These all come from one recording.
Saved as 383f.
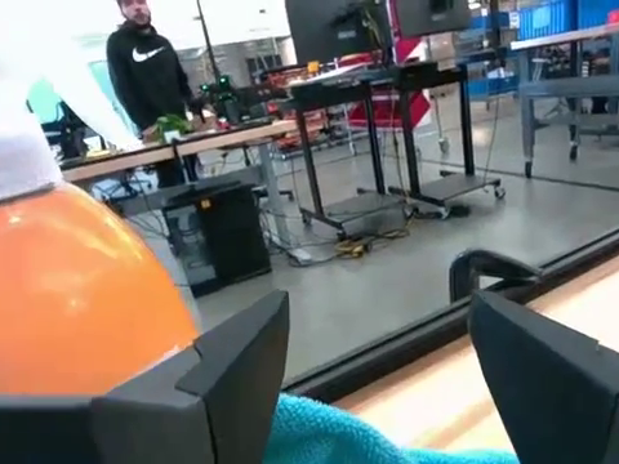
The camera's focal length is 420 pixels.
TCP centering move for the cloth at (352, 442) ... left: 0.01 m, down: 0.06 m
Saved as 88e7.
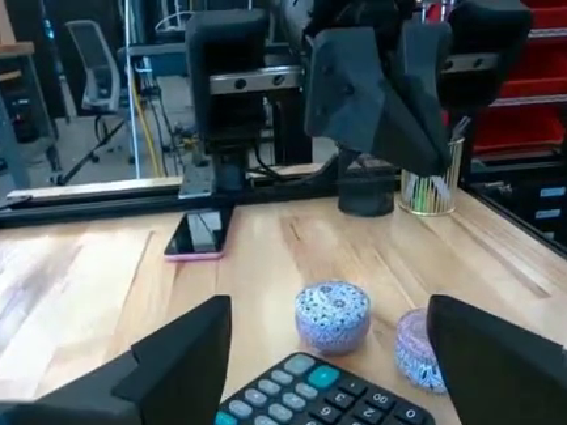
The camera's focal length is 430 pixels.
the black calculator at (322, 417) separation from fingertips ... 0.19 m
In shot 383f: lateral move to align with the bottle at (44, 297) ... left: 0.10 m
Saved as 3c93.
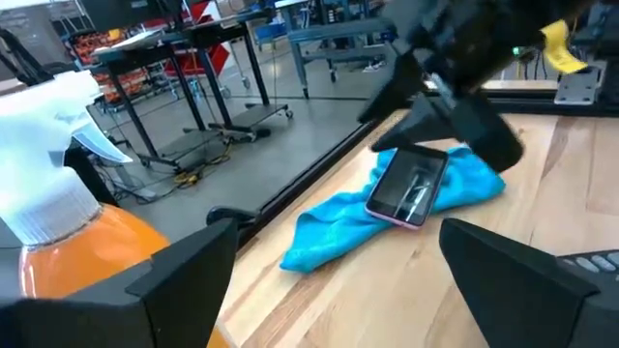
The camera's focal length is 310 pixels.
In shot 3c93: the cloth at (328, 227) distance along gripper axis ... 0.26 m
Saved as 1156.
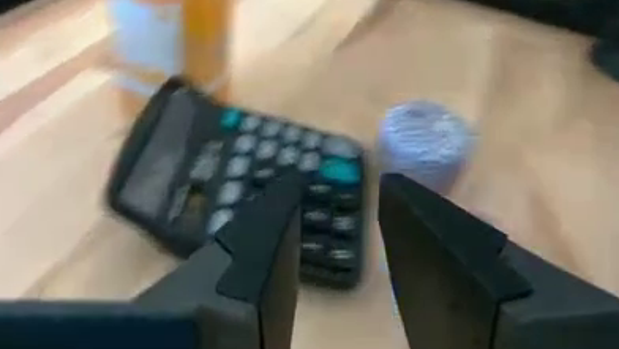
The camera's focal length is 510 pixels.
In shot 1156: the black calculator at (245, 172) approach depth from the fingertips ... 0.18 m
